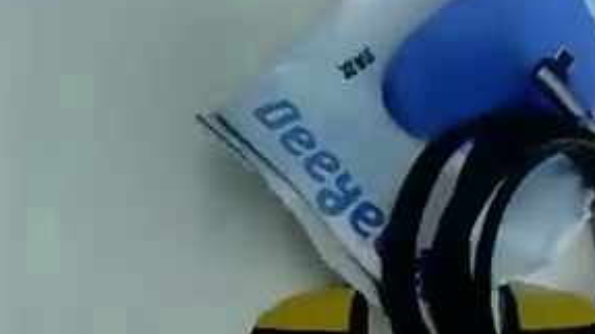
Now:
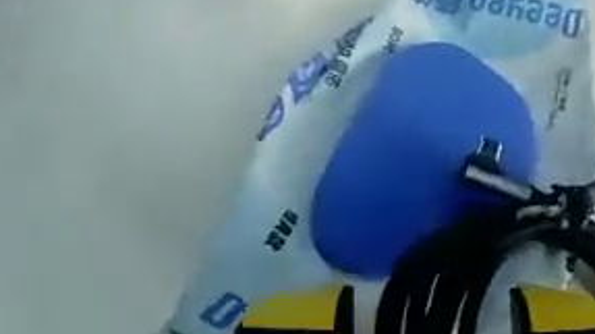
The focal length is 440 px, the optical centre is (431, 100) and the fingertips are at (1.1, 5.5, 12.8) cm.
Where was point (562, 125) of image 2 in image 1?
out of view
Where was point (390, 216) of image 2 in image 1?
[456, 92]
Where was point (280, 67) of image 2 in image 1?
out of view
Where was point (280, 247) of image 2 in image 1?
[351, 77]
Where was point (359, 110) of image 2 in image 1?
out of view
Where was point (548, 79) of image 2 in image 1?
out of view
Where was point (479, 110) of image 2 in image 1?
[566, 35]
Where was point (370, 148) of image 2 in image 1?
[461, 26]
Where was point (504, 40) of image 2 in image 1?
out of view
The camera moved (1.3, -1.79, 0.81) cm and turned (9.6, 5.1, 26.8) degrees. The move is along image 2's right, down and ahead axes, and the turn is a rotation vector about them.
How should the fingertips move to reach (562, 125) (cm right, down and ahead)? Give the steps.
In image 1: out of view, so can't triangulate
Depth by eye ≈ 17.0 cm
Right of the camera = (x − centre x) × depth / focal length = (562 − 431) × 17.0 / 440 = 5.1 cm
Down from the camera = (y − centre y) × depth / focal length = (125 − 100) × 17.0 / 440 = 1.0 cm
Offset = (right, down, depth) − fingertips = (5.1, 1.0, 17.0) − (1.1, 5.5, 12.8) = (4.0, -4.5, 4.2) cm
Would the fingertips close on that exact spot? no
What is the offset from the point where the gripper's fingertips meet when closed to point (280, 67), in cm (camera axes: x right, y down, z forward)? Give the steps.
In image 1: out of view, so can't triangulate
Depth by eye ≈ 20.4 cm
Right of the camera ≈ -7.3 cm
Down from the camera ≈ -1.6 cm
Offset = (right, down, depth) − fingertips = (-7.3, -1.6, 20.4) − (1.1, 5.5, 12.8) = (-8.4, -7.1, 7.6) cm
Would the fingertips close on that exact spot? no
